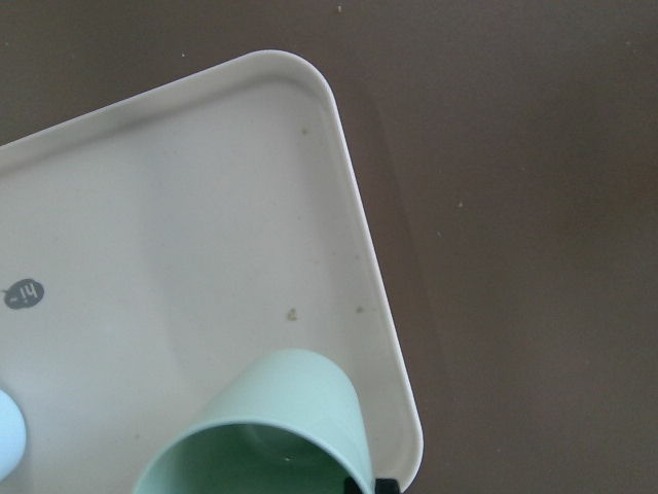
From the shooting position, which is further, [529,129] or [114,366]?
[114,366]

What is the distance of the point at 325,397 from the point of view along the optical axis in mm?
191

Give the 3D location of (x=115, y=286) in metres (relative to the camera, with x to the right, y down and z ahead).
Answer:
(-0.116, 0.022, 0.257)

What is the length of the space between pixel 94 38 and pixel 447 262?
0.221 meters

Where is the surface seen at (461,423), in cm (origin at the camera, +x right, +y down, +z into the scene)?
(6.1, 8.3, 22.2)

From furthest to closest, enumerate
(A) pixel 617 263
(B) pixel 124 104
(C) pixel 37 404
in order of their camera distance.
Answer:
1. (C) pixel 37 404
2. (B) pixel 124 104
3. (A) pixel 617 263

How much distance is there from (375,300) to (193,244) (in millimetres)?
98

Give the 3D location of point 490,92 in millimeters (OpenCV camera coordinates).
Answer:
(72, -69, 214)

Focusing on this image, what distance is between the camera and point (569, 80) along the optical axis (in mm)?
207

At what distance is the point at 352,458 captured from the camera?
6.03 inches

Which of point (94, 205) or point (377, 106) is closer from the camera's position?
point (377, 106)

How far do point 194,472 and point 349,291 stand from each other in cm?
10.1

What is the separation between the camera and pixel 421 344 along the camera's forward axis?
0.224 metres

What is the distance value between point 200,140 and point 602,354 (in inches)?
8.44

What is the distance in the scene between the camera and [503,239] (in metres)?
0.215

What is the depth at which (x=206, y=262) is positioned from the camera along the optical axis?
24.6 cm

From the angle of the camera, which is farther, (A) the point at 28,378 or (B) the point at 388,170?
(A) the point at 28,378

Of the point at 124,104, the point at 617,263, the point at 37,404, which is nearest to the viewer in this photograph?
the point at 617,263

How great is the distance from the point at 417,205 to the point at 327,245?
4.7 centimetres

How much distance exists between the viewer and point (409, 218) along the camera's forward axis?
22.3 cm

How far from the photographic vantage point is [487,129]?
21.5cm

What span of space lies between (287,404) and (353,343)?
0.063 m

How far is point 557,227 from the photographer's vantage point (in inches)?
8.26
